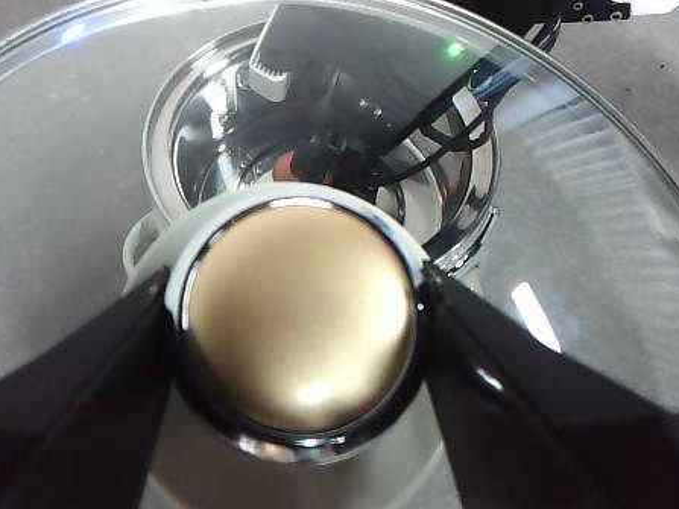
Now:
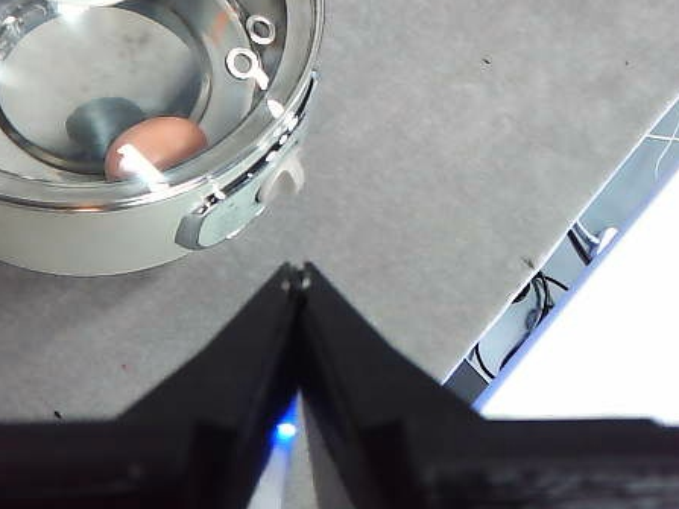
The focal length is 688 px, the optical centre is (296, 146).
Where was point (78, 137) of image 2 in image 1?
hidden
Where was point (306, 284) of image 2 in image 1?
on the gripper
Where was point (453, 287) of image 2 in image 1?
hidden
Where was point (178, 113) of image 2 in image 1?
hidden
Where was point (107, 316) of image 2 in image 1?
hidden
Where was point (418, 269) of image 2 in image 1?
hidden
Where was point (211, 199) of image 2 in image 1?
hidden
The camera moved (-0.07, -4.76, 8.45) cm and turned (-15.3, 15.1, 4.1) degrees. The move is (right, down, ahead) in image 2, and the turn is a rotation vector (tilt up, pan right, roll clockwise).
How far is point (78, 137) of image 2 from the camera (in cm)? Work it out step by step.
Same point in image 1: hidden, so can't triangulate
Depth: about 43.9 cm
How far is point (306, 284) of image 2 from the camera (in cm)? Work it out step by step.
Same point in image 1: it moves with the camera, so can't triangulate
Depth: about 12.0 cm
